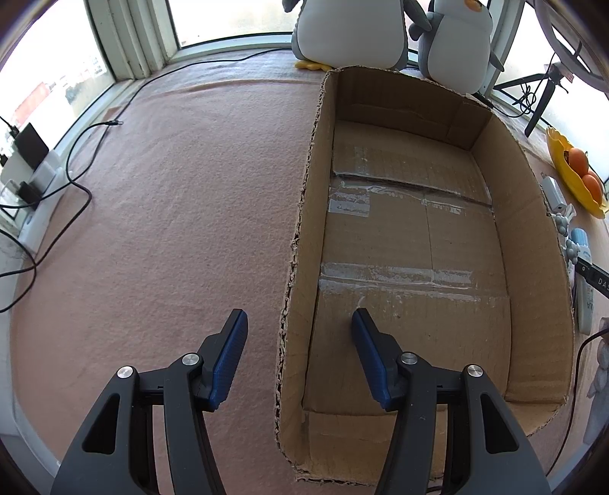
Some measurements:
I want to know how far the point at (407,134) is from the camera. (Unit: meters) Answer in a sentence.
The picture puts the point at (407,134) at a depth of 0.195 meters.
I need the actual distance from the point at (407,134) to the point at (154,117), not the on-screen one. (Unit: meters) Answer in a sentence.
The segment joining the point at (407,134) and the point at (154,117) has a length of 0.310 meters.
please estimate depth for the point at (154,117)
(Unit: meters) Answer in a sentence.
In camera coordinates, the point at (154,117) has a depth of 0.231 meters.
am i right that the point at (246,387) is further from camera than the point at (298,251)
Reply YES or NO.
YES
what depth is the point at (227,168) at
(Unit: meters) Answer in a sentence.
The camera is separated from the point at (227,168) by 0.181 meters.
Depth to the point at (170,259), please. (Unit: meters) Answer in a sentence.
The point at (170,259) lies at roughly 0.149 meters from the camera.
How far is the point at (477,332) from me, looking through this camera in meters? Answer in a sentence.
The estimated depth of the point at (477,332) from the camera is 0.119 meters.
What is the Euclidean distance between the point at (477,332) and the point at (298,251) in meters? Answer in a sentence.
Between the point at (477,332) and the point at (298,251), the distance is 0.137 meters.
